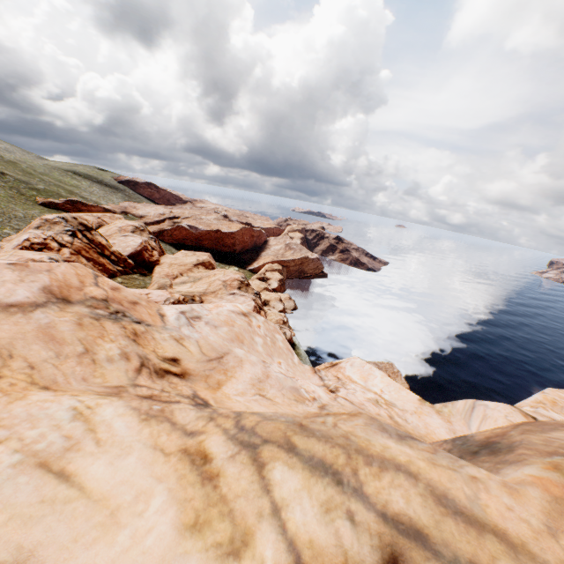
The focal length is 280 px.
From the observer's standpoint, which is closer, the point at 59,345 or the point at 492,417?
the point at 59,345

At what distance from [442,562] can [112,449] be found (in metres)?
5.03

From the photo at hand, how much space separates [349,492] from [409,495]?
0.86 metres

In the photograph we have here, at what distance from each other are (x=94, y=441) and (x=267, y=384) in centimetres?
596

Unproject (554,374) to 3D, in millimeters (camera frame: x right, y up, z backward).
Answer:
(56490, -19073, -58406)

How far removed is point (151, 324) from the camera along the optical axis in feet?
32.9

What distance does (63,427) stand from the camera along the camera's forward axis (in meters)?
4.94

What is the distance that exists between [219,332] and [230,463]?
25.8ft

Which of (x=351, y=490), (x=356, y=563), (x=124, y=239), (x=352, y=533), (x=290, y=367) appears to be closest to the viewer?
(x=356, y=563)

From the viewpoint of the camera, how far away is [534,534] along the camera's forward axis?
363 cm

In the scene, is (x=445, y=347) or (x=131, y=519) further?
(x=445, y=347)

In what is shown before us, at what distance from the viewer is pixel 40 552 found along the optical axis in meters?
3.33

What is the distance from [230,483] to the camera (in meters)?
4.43

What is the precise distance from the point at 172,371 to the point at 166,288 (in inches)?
1525

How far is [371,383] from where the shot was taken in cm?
1476

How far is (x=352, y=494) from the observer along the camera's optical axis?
4.18 meters

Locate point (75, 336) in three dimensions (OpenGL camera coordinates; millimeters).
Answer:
(-5436, -1426, -7418)

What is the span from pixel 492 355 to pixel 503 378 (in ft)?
30.3

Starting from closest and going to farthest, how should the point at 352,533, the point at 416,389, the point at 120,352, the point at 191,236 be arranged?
the point at 352,533, the point at 120,352, the point at 416,389, the point at 191,236

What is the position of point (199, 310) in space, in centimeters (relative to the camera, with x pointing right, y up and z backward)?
(-389, -135, -1330)

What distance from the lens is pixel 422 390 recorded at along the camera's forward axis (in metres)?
45.2

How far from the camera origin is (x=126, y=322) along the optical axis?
907 centimetres

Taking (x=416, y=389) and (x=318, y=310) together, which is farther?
(x=318, y=310)
